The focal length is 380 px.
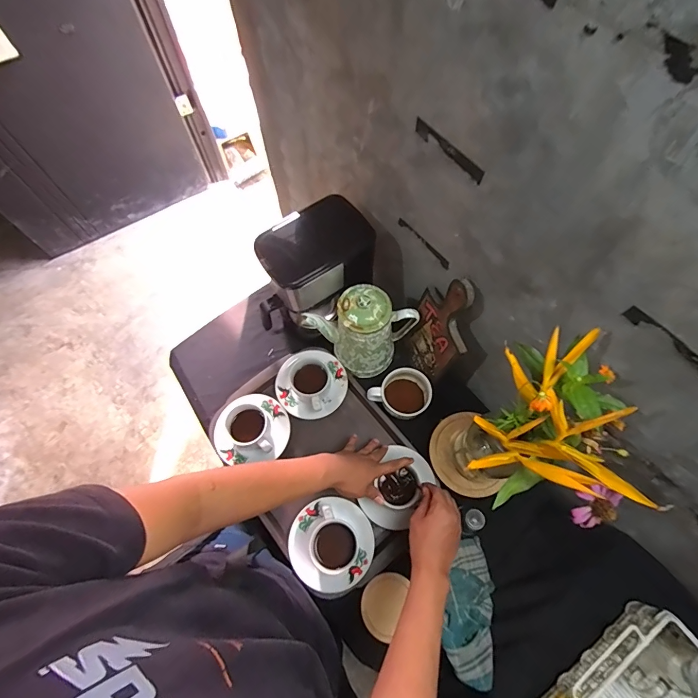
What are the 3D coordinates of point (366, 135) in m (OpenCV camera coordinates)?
(0.026, -0.325, 0.584)

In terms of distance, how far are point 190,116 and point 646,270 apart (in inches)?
64.25

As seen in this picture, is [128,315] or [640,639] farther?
[128,315]

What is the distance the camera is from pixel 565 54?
31.3cm

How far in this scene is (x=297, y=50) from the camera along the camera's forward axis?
22.43 inches

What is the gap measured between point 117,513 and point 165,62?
1.50 m

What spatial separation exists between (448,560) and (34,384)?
5.197 feet

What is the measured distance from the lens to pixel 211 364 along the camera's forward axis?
828 mm

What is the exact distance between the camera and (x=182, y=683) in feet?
0.80

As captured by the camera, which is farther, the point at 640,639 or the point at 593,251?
the point at 640,639

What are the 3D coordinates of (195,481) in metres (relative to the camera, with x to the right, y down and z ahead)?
(-0.159, 0.137, 0.397)

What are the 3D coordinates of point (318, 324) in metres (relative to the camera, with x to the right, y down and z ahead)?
(-0.054, -0.045, 0.691)

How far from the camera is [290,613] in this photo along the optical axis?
0.51 metres

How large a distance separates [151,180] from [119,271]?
0.40 metres

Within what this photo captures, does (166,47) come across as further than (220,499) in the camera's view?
Yes

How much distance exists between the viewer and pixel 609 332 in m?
0.44

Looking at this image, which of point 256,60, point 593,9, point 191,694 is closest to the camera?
point 191,694

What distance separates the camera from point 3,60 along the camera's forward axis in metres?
1.02

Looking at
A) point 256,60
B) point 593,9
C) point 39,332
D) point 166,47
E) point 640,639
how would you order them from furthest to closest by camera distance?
1. point 39,332
2. point 166,47
3. point 256,60
4. point 640,639
5. point 593,9

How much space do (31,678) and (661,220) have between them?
524 millimetres

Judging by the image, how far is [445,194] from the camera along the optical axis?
53.6 cm

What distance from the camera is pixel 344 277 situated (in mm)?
697

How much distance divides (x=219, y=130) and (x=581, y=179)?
1.79 meters
